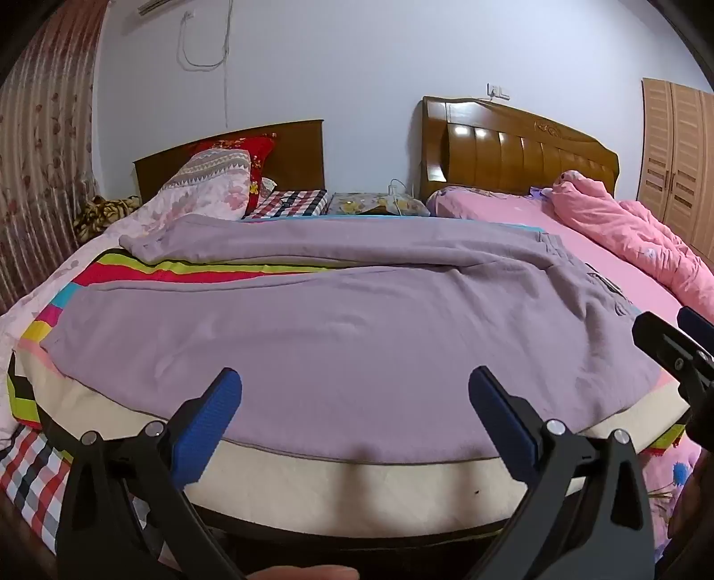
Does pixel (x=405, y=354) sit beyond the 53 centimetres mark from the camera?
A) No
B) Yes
A
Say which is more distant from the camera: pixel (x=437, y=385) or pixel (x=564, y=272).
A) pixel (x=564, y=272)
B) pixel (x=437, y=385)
A
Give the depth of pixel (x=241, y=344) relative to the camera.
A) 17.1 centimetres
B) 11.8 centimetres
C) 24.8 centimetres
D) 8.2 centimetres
C
